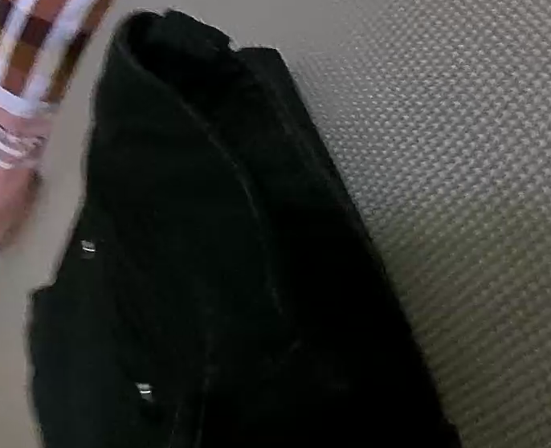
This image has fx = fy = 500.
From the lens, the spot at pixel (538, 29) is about 10.2 centimetres away.
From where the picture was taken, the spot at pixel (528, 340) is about 9.4 centimetres away.
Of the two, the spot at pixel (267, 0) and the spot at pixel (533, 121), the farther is the spot at pixel (267, 0).
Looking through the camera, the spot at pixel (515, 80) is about 10.7 centimetres away.
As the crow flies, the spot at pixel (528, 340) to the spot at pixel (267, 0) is 16.1 centimetres.
